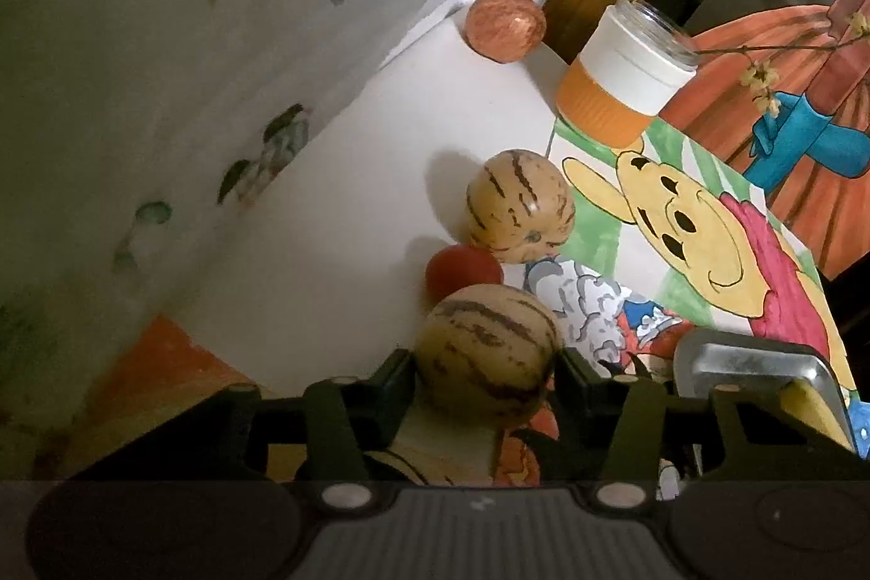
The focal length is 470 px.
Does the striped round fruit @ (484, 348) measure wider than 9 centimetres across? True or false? false
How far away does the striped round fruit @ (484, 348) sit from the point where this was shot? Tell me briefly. Estimated at 14 centimetres.
